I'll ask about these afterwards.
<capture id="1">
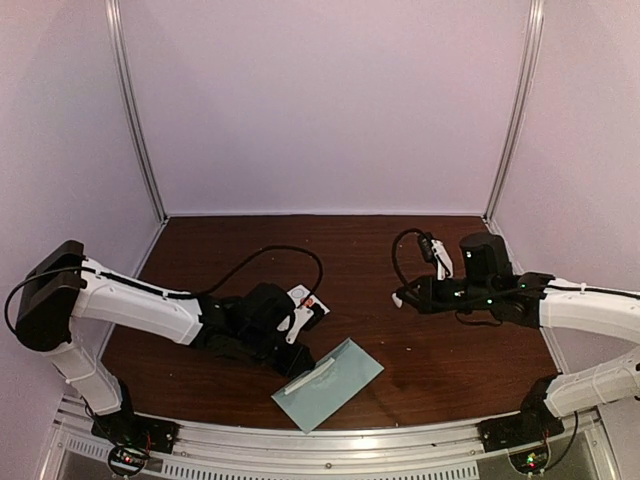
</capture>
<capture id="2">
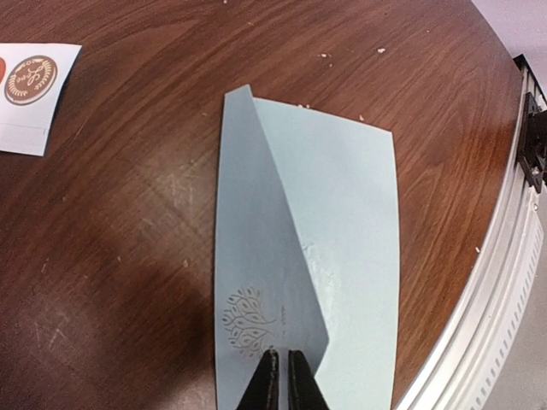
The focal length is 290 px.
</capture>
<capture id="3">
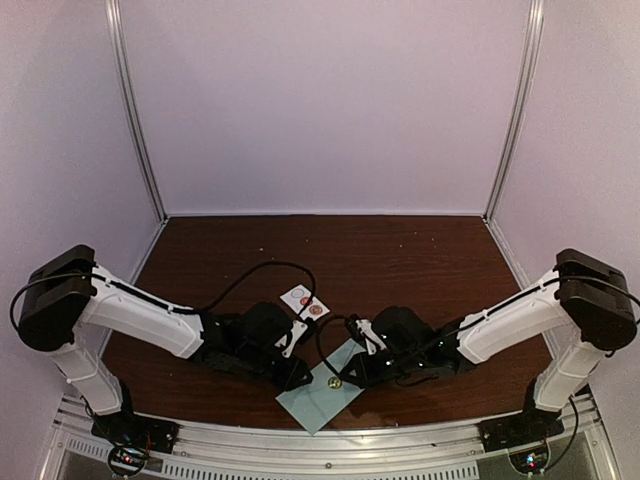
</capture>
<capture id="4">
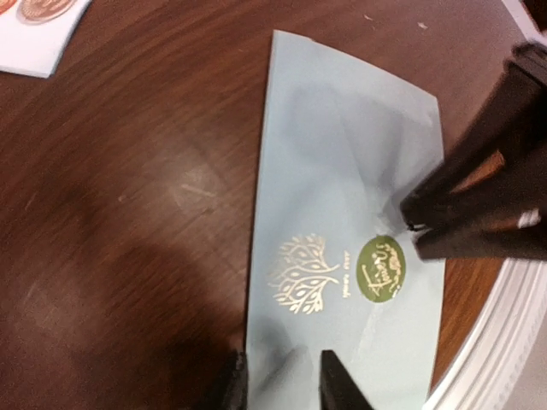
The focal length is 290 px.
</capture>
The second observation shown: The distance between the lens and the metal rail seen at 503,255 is 224 millimetres.
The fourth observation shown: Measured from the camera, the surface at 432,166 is 149 millimetres away.
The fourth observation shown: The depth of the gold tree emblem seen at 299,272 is 112 millimetres.
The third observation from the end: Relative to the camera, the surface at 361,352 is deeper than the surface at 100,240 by 39 millimetres.
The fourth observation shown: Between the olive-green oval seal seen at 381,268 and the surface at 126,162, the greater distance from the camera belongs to the olive-green oval seal seen at 381,268.
